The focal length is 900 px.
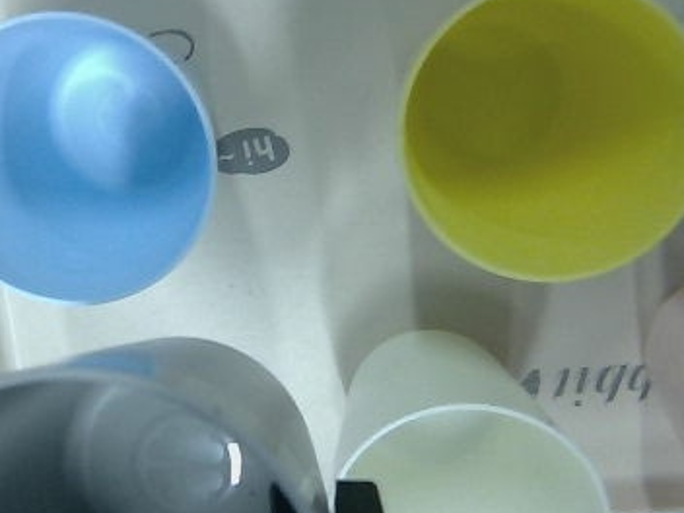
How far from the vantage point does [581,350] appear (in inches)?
12.29

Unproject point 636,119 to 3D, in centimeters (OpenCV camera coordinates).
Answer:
(8.0, -3.8, 25.4)

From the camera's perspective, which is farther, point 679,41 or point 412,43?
point 412,43

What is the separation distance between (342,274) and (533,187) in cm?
7.0

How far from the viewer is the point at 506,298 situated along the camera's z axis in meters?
0.307

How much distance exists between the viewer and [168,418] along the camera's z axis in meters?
0.206

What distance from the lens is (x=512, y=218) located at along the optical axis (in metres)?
0.263

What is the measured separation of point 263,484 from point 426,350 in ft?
0.302

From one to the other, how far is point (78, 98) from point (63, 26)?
3.5 cm

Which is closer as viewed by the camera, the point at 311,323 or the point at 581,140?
the point at 581,140

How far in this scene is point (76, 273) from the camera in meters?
0.257

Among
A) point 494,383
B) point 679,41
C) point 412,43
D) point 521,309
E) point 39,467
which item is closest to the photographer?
point 39,467

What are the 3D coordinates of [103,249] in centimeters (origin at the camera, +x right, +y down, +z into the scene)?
(-7.2, -0.2, 26.6)

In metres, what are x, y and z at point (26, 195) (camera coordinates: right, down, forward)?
(-0.096, -0.018, 0.266)

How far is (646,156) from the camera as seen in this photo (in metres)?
0.247

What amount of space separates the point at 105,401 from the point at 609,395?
186 mm

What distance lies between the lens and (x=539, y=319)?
0.309 m

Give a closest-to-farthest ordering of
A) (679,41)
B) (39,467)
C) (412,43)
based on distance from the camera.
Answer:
(39,467) → (679,41) → (412,43)

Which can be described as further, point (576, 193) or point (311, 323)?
point (311, 323)

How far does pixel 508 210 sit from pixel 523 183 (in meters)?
0.015

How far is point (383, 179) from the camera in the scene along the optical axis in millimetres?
296

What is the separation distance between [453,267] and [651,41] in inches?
3.86

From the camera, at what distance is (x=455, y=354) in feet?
0.929
